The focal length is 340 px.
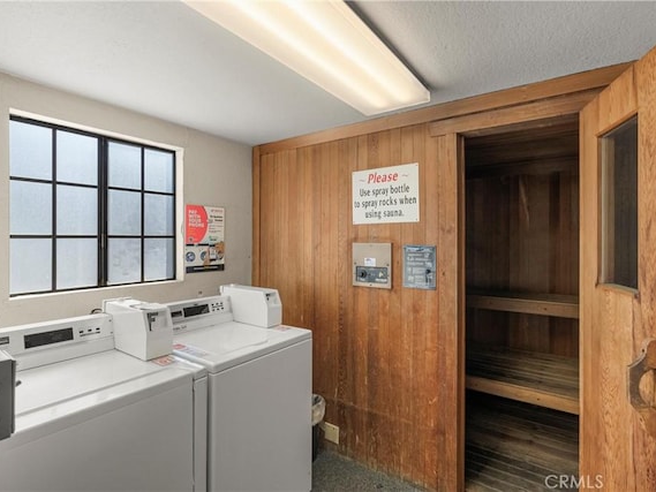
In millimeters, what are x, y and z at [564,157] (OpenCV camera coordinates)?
(1901, -714, 2649)

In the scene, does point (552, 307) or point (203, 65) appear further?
point (552, 307)

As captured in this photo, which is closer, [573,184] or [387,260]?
[387,260]

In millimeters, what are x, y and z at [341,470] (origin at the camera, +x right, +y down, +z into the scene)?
(95, 1482, 2245)

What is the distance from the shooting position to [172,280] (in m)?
2.44

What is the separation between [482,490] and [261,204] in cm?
252

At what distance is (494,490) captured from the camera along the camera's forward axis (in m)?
2.02

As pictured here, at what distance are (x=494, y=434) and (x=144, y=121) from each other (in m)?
3.34

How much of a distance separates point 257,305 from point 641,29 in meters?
2.15

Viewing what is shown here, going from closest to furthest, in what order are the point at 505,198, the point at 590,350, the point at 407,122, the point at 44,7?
the point at 44,7, the point at 590,350, the point at 407,122, the point at 505,198

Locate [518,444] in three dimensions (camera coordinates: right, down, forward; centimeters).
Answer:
(140, 146, 245)

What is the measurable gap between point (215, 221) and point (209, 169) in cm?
39

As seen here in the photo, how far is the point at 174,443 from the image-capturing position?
51.7 inches

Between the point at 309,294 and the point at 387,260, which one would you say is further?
the point at 309,294

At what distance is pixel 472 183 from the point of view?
3.22m

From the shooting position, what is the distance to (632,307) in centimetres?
108

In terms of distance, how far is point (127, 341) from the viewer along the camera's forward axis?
1569 mm

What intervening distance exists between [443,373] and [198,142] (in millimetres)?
2281

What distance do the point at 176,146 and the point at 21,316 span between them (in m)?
1.31

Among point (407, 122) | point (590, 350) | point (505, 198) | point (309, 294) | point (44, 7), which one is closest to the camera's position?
point (44, 7)

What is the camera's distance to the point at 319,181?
8.24ft

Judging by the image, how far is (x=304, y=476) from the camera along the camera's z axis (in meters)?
1.90

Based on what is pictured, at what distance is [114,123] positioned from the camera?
6.82 feet
